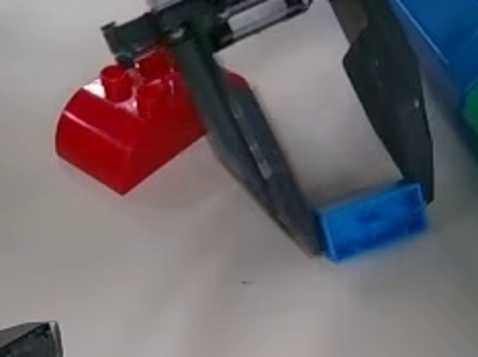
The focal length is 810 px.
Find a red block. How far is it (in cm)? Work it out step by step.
Pixel: (127, 123)
Edges: (97, 82), (160, 167)
Size in pixels = sqrt((160 - 97)**2 + (167 - 82)**2) = 106 px
True size ~ 3.3 cm
Depth = focal length * true size / size in pixels = 810 * 3.3 / 106 = 25.2 cm
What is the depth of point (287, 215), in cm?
22.6
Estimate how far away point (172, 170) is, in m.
0.255
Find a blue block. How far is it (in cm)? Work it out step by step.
Pixel: (362, 225)
Edges: (323, 238), (424, 204)
Size in pixels = sqrt((424 - 323)**2 + (238 - 204)**2) = 107 px
True size ~ 3.1 cm
Depth = focal length * true size / size in pixels = 810 * 3.1 / 107 = 23.5 cm
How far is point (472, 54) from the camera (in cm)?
23.1
